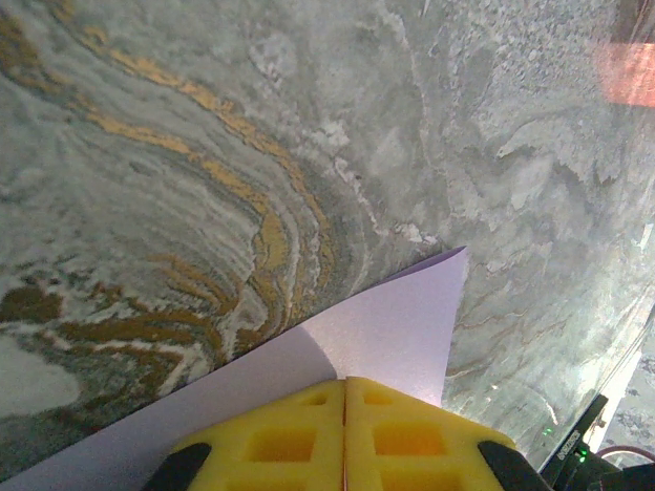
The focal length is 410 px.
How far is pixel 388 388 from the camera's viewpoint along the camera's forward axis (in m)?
0.081

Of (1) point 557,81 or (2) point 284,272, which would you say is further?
(1) point 557,81

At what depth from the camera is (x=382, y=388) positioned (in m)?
0.082

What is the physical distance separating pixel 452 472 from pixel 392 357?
46mm

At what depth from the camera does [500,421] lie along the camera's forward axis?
0.652 ft

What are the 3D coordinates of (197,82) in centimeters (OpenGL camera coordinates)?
(-1.5, 1.9, -4.9)

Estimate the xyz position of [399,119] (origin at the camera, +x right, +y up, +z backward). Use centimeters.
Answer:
(1.3, 2.3, -7.4)

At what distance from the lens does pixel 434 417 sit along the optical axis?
7.0 centimetres

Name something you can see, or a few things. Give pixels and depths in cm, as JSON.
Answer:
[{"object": "paper", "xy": [388, 329], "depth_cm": 9.7}]

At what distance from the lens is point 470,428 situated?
0.215 feet

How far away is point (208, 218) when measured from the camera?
0.056 m

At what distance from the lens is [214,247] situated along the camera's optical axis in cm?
5.8

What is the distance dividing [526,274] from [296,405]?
0.108 m

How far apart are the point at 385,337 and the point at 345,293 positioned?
0.022 meters

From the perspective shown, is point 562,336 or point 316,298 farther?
point 562,336

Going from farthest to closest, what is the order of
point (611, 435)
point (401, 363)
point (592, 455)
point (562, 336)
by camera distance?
point (611, 435), point (592, 455), point (562, 336), point (401, 363)

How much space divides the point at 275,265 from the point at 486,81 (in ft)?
0.202

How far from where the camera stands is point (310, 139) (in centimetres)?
6.3
